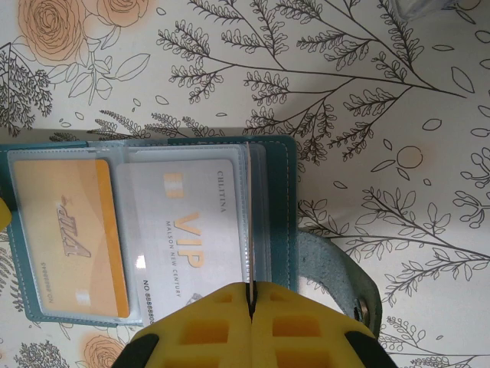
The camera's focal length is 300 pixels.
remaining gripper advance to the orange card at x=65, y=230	6.0 cm
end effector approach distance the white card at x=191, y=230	4.3 cm
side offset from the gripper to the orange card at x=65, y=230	9.5 cm to the left
